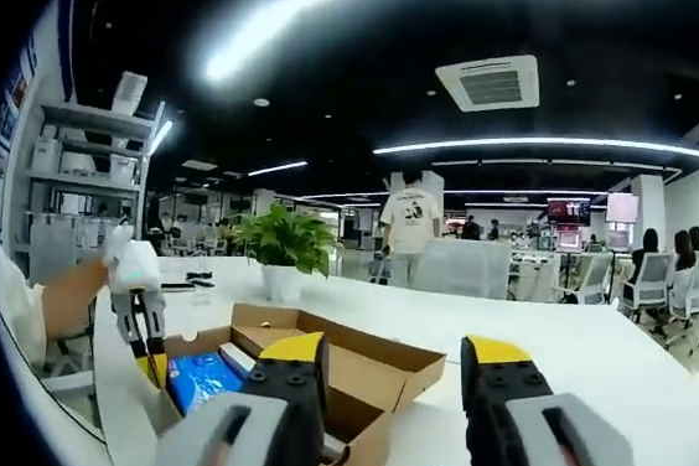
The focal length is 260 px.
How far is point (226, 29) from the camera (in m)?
1.549
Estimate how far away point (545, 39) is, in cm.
152.7
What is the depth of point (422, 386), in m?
0.247
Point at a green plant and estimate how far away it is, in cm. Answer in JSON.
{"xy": [281, 238], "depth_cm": 79.4}
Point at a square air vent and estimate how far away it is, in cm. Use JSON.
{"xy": [496, 83], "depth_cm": 215.3}
